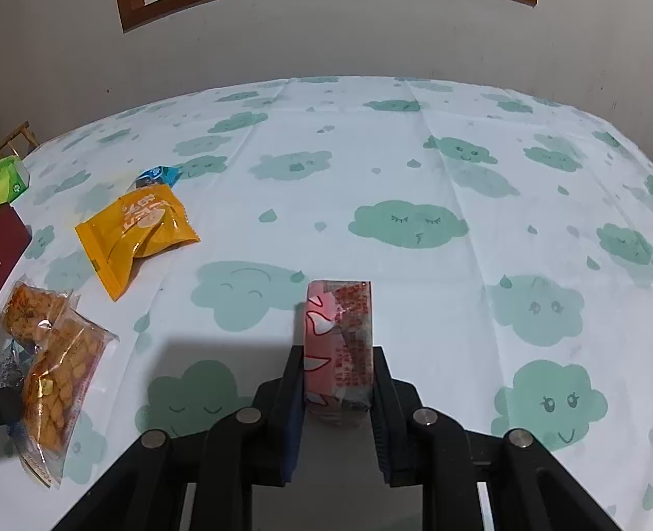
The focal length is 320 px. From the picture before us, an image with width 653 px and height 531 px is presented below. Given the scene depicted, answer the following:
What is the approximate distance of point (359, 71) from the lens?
958mm

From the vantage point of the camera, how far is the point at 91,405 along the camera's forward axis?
11.9 cm

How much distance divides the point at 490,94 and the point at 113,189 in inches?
19.86

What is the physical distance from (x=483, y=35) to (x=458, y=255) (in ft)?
3.59

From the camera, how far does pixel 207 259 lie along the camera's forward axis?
18.1 centimetres

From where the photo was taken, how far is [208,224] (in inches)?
8.03

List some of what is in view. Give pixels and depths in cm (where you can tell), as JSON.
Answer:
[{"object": "pink snack packet", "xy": [338, 337], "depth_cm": 10.4}, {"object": "wooden chair", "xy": [5, 144]}]

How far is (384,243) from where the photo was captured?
17.9 centimetres

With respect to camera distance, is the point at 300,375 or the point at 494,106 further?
the point at 494,106

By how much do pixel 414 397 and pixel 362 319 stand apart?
0.108 ft

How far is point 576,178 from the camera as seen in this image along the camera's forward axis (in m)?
0.22

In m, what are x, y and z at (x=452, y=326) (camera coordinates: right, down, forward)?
(0.059, 0.029, 0.140)

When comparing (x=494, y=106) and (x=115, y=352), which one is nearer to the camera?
(x=115, y=352)

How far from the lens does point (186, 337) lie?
145 millimetres

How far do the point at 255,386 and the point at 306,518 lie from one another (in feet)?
0.20

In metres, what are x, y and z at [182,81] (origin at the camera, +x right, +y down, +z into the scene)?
(-0.573, -0.728, 1.008)

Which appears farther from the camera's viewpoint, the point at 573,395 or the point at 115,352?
the point at 115,352

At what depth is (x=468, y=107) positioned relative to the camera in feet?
1.09
